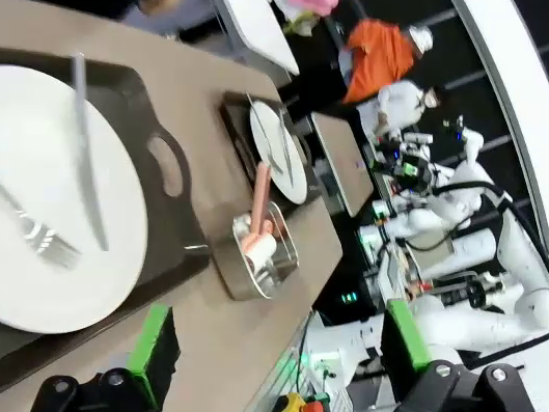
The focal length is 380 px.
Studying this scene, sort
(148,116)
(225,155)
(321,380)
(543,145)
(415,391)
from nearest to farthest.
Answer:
(415,391), (148,116), (225,155), (321,380), (543,145)

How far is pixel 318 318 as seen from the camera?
1140mm

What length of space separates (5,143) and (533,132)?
4.32 metres

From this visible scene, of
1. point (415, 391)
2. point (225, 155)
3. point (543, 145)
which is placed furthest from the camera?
point (543, 145)

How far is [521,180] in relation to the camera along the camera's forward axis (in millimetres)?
3727

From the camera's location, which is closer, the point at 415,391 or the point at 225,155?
the point at 415,391

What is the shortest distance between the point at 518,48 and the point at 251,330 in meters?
4.12

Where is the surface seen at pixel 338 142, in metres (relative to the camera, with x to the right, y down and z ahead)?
(0.411, -0.404, 2.362)

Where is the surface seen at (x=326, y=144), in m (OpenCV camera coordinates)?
(0.285, -0.337, 2.043)

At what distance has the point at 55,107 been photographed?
13.09 inches

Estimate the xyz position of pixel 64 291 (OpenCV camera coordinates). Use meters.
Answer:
(-0.182, 0.074, 0.286)

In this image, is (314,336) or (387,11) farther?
(387,11)

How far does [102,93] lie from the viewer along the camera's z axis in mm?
427

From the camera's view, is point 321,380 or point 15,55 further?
point 321,380

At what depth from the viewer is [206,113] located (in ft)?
2.20

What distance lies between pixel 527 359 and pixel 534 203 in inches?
74.31

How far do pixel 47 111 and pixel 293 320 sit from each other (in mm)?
545

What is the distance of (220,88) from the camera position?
76.6 centimetres

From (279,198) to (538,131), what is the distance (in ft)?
12.47

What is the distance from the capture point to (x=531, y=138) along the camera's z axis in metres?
3.32

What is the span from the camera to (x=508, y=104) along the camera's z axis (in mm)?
3406

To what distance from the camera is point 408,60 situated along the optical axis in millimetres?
3034

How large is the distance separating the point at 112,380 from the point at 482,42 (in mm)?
4348
